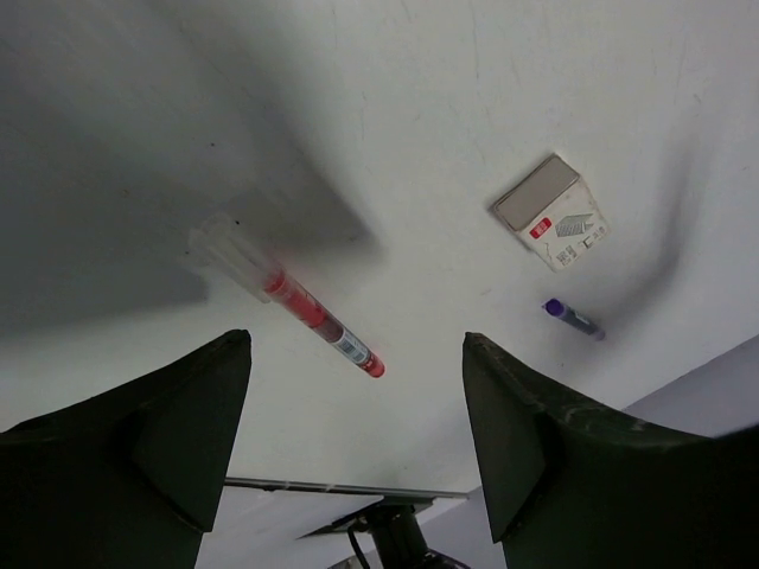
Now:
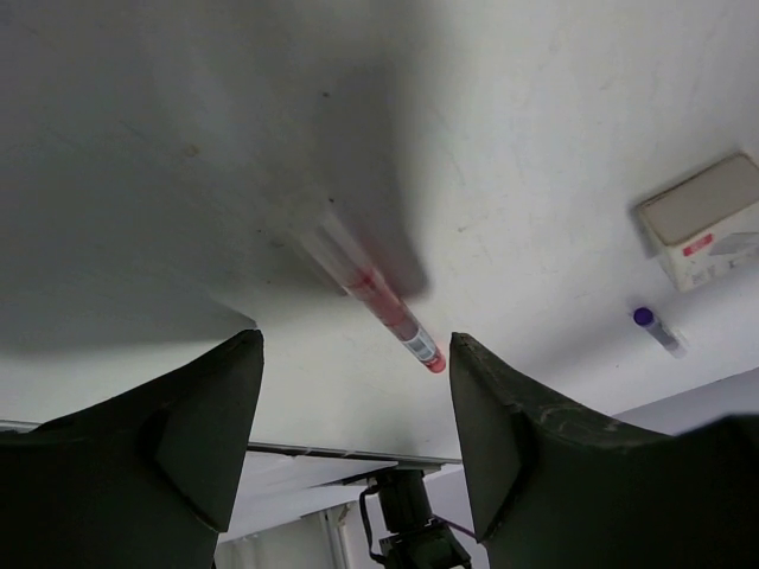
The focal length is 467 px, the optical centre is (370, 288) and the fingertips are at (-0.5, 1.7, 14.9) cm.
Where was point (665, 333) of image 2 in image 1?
[583, 322]
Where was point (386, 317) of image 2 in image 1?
[307, 319]
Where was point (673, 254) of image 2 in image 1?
[524, 237]
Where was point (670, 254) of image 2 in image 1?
[522, 238]
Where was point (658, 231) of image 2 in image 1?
[509, 221]
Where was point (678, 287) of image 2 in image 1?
[554, 269]
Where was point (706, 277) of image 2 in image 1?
[570, 258]
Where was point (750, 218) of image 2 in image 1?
[571, 202]
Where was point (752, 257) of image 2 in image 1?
[600, 236]
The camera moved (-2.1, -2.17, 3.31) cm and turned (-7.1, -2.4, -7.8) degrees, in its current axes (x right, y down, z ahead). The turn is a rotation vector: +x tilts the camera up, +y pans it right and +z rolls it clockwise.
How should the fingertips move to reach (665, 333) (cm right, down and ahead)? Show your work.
In image 1: (583, 322)
Lens distortion: small
With the camera's turn undone = (583, 322) rotated by (7.1, 2.4, 7.8) degrees = (603, 295)
Parallax in x = 603 - 665 = -62 px
Pixels from centre = 603 - 370 = 233 px
Depth = (focal length * move right - pixels from centre * move ahead) / parallax = (467 * (-2.1) - 233 * 3.31) / (-62) = (-980.7 - 771.23) / (-62) = -1751.93 / (-62) = 28.3 cm
Right of the camera ~ 18.2 cm
Down from the camera ~ 2.7 cm
From the fingertips = (right, down, depth) - fingertips = (18.2, 2.7, 28.3) - (-0.5, 1.7, 14.9) = (18.7, 1.0, 13.4) cm
Between the fingers? no
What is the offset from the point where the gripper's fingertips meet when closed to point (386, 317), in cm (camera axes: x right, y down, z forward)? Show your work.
In image 1: (307, 319)
Lens distortion: small
With the camera's turn undone = (307, 319) rotated by (7.1, 2.4, 7.8) degrees = (327, 254)
Parallax in y = 254 - 317 = -63 px
Pixels from centre = 254 - 288 = -34 px
Depth = (focal length * move down - pixels from centre * move ahead) / parallax = (467 * (-2.17) - (-34) * 3.31) / (-63) = (-1013.39 - (-112.54)) / (-63) = -900.85 / (-63) = 14.3 cm
Right of the camera = (x - centre x) * depth / focal length = (386 - 370) * 14.3 / 467 = 0.5 cm
Down from the camera = (y - centre y) * depth / focal length = (317 - 288) * 14.3 / 467 = 0.9 cm
From the fingertips = (right, down, depth) - fingertips = (0.5, 0.9, 14.3) - (-0.5, 1.7, 14.9) = (1.0, -0.8, -0.6) cm
Between the fingers? maybe
